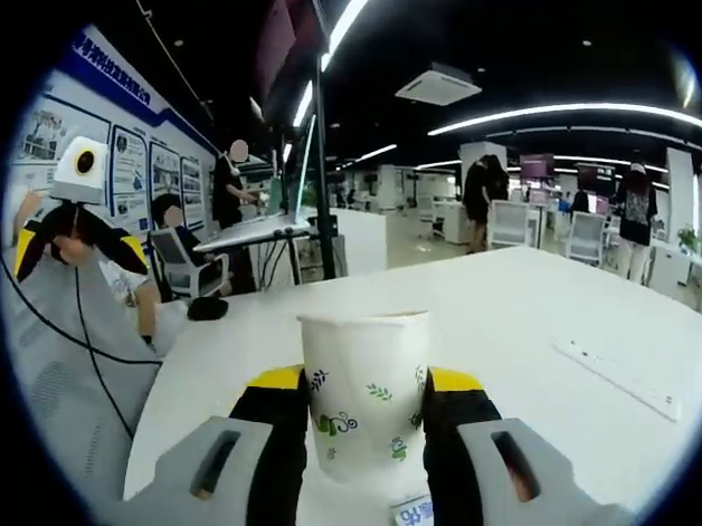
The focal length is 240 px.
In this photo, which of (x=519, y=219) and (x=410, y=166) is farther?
(x=410, y=166)

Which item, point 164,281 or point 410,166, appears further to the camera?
point 410,166

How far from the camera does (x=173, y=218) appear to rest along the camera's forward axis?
1.324m

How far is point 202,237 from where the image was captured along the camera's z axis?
3.745 metres

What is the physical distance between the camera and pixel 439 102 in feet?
9.358

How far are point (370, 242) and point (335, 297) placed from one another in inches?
64.18

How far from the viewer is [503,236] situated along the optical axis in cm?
229.9

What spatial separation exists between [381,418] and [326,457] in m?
0.037

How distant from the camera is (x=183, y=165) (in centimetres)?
276.2

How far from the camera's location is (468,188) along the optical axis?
9.797 ft

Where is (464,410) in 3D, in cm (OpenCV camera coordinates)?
(3.9, 5.2, 6.4)

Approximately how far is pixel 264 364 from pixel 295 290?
0.861 feet

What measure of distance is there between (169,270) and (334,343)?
6.582 feet

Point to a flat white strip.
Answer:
[617, 380]

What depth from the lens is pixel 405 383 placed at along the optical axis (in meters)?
0.079

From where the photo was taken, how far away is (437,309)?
40.7 centimetres

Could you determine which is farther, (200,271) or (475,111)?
(475,111)

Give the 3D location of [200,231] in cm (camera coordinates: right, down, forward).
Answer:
(-271.1, -56.6, 361.6)
